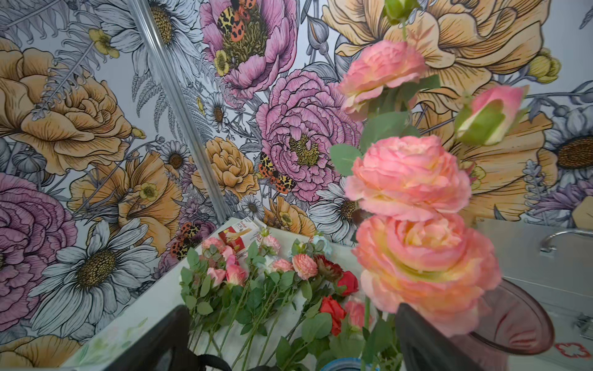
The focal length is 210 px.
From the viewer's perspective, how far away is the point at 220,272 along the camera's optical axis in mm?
600

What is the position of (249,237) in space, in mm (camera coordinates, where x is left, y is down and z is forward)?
(152, 149, 755)

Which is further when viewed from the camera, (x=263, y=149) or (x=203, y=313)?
(x=263, y=149)

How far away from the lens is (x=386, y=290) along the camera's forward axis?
0.123 m

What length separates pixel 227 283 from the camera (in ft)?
1.957

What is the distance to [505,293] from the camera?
0.848 ft

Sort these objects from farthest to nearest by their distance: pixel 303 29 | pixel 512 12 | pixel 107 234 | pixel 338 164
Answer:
pixel 107 234
pixel 303 29
pixel 512 12
pixel 338 164

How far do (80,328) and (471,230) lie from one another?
909 millimetres

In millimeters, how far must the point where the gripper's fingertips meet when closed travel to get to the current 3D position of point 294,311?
485

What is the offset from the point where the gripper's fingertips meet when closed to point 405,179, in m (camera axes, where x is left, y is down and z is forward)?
(-0.069, -0.059, 0.031)

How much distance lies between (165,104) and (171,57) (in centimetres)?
14.0

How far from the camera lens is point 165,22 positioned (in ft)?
2.063

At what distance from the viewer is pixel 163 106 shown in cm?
72.3

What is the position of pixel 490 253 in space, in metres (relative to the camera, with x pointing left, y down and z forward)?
(-0.109, 0.030, 0.113)

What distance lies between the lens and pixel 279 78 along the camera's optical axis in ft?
1.771

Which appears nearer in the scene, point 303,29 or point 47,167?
point 303,29

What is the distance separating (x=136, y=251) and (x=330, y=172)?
2.224 ft

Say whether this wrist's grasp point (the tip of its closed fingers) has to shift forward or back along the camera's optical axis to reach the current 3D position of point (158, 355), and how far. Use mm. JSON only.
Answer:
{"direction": "back", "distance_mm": 24}

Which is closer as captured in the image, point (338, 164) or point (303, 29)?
point (338, 164)

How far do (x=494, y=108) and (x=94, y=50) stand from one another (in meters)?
0.839

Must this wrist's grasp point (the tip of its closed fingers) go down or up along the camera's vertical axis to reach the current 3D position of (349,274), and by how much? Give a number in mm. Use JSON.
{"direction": "down", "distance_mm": 142}

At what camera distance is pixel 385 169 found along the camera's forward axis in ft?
0.437

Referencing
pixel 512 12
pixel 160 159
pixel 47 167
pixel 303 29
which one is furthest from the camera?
pixel 160 159

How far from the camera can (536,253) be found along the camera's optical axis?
357 mm

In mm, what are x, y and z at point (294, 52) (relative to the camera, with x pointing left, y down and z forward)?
(-7, -313, 491)

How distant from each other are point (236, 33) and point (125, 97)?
1.283 feet

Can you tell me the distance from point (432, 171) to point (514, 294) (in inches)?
10.59
